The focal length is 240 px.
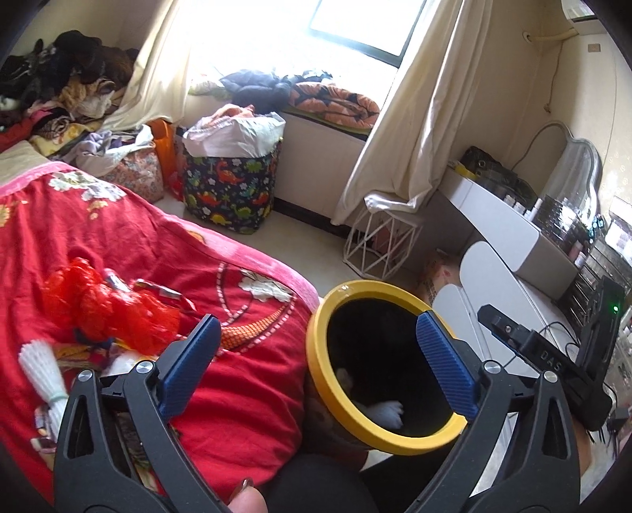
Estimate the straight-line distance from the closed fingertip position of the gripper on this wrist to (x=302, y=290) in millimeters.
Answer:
261

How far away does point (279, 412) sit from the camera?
0.209 m

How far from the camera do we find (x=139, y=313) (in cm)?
16.1

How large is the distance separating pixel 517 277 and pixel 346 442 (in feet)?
1.931

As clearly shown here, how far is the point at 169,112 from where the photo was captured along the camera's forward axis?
1.191 metres

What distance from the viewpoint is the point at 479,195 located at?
76.7 centimetres

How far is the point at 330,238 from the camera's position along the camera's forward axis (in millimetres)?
1529

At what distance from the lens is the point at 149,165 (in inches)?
42.33

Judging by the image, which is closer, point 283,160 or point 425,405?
point 425,405

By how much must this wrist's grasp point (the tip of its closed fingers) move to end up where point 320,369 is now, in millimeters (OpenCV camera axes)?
(5, 80, 87)

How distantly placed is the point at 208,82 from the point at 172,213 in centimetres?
91.7

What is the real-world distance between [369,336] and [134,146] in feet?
4.480

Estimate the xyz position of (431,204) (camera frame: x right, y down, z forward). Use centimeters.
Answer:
(67.4, -27.5, 129.0)

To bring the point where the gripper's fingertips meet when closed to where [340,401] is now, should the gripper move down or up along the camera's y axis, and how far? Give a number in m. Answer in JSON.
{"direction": "down", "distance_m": 0.104}

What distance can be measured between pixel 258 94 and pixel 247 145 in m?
0.469

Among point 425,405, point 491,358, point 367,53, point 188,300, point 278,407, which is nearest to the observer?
point 278,407

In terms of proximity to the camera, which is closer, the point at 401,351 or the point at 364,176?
the point at 401,351

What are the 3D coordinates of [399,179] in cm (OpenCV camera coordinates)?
(44.6, -38.3, 120.3)

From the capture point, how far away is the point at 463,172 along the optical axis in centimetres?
104.5

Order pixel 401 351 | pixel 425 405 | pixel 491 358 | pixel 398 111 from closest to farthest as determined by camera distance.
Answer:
1. pixel 425 405
2. pixel 401 351
3. pixel 491 358
4. pixel 398 111

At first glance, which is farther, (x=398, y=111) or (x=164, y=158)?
(x=164, y=158)

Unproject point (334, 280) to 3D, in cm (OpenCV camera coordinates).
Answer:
(9.8, 15.2, 124.1)

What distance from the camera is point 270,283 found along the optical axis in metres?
0.332

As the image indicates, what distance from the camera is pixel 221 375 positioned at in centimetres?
19.8

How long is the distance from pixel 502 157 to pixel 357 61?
4.453ft

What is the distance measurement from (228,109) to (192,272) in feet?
3.371

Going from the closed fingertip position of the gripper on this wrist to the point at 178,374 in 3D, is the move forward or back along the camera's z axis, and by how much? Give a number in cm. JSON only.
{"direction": "back", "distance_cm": 6.1}
